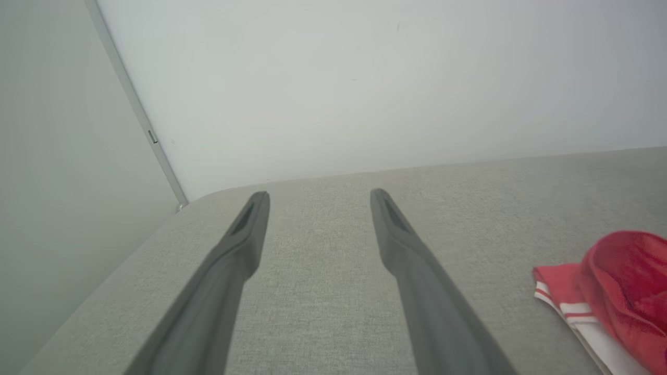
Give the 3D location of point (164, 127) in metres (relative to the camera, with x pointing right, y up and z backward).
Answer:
(-0.464, 0.145, -0.689)

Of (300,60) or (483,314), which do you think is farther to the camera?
(300,60)

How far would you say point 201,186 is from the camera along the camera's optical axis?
2.533 ft

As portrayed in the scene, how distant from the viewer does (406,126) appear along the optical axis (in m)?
0.621

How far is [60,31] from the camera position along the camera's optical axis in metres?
0.465

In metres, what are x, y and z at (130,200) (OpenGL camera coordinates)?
(-0.499, -0.048, -0.612)

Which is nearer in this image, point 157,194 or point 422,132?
point 422,132

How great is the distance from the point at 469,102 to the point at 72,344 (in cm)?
76.3

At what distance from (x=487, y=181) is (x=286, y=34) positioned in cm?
49.9

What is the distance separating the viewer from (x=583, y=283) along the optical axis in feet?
0.618

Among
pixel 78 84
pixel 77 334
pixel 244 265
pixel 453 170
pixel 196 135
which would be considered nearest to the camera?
pixel 244 265

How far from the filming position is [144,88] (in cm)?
63.9

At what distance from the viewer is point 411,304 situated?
68 mm

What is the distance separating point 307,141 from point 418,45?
1.103ft

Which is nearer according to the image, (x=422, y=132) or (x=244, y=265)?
(x=244, y=265)

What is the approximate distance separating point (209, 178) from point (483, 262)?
0.728 metres

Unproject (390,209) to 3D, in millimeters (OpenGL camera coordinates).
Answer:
(21, -11, -95)

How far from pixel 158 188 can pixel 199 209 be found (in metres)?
0.316

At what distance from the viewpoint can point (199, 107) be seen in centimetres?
65.2

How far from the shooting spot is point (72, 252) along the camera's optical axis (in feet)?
1.547

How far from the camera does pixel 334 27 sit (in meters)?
0.543

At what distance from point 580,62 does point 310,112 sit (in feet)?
1.976

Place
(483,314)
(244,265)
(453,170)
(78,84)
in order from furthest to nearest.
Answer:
(78,84) > (453,170) > (483,314) > (244,265)
